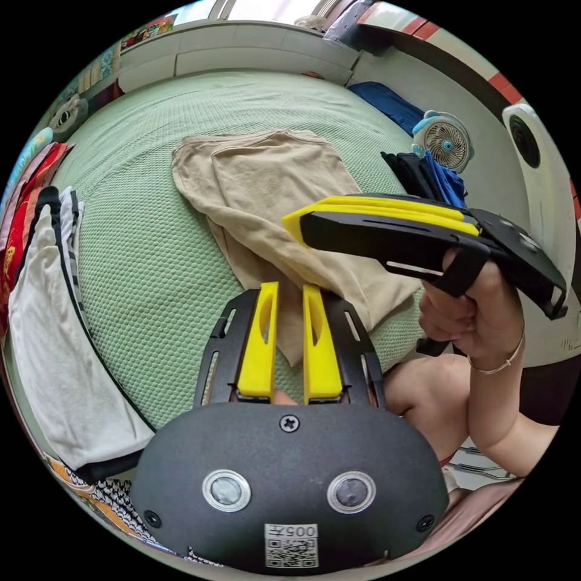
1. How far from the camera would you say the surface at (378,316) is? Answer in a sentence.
From the viewpoint of this photo, the surface at (378,316) is 23.0 cm away.
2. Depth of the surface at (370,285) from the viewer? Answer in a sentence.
Along the camera's viewing axis, the surface at (370,285) is 24.1 cm out.
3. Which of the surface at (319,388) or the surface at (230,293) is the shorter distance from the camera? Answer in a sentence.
Measured from the camera, the closer of the surface at (319,388) and the surface at (230,293) is the surface at (319,388).
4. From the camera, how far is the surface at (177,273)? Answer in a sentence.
The surface at (177,273) lies at roughly 17.7 cm from the camera.
